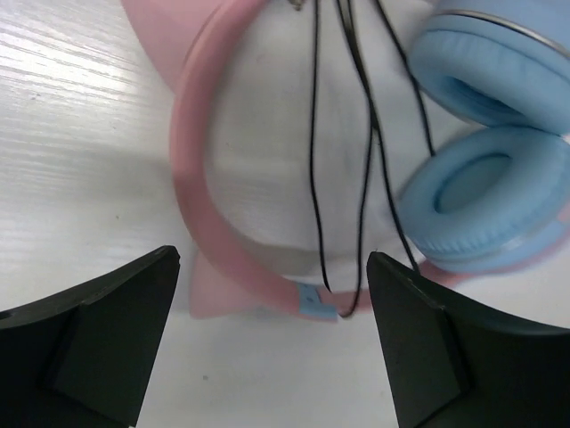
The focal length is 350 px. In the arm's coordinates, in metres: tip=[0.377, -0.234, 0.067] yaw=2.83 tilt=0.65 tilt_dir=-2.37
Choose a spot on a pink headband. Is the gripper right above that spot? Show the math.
Pink headband: at (248, 287)
Going straight down, the gripper lands at: (244, 221)
Error right in the image: about -0.004 m
Error up in the image: about -0.029 m
Image right, in the arm's axes = (cos(yaw), sin(yaw)) = (cos(2.83), sin(2.83)) = (-0.952, 0.307)
Image up, in the arm's axes = (-sin(yaw), cos(yaw)) = (-0.307, -0.952)
Move = error right * image right + error up * image up = -0.004 * (-0.952, 0.307) + (-0.029) * (-0.307, -0.952) = (0.013, 0.026) m
New position = tip + move = (0.377, -0.234) + (0.013, 0.026) = (0.390, -0.208) m
Length of the move = sqrt(0.013^2 + 0.026^2) = 0.029 m
Lined up (within 0.02 m)? 0.029 >= 0.02, so no
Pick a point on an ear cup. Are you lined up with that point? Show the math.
Ear cup: at (495, 186)
Going straight down, the gripper lands at: (244, 221)
Error right in the image: about 0.104 m
Error up in the image: about 0.026 m
Image right, in the arm's axes = (cos(yaw), sin(yaw)) = (cos(2.83), sin(2.83)) = (-0.952, 0.307)
Image up, in the arm's axes = (-sin(yaw), cos(yaw)) = (-0.307, -0.952)
Move = error right * image right + error up * image up = 0.104 * (-0.952, 0.307) + 0.026 * (-0.307, -0.952) = (-0.107, 0.007) m
New position = tip + move = (0.377, -0.234) + (-0.107, 0.007) = (0.270, -0.227) m
Length of the move = sqrt((-0.107)^2 + 0.007^2) = 0.107 m
Lined up (within 0.02 m)? 0.107 >= 0.02, so no
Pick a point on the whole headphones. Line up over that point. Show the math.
Whole headphones: at (484, 209)
Going straight down, the gripper lands at: (244, 221)
Error right in the image: about 0.097 m
Error up in the image: about 0.016 m
Image right, in the arm's axes = (cos(yaw), sin(yaw)) = (cos(2.83), sin(2.83)) = (-0.952, 0.307)
Image up, in the arm's axes = (-sin(yaw), cos(yaw)) = (-0.307, -0.952)
Move = error right * image right + error up * image up = 0.097 * (-0.952, 0.307) + 0.016 * (-0.307, -0.952) = (-0.097, 0.015) m
New position = tip + move = (0.377, -0.234) + (-0.097, 0.015) = (0.280, -0.219) m
Length of the move = sqrt((-0.097)^2 + 0.015^2) = 0.098 m
Lined up to begin with (within 0.02 m)? 0.098 >= 0.02, so no
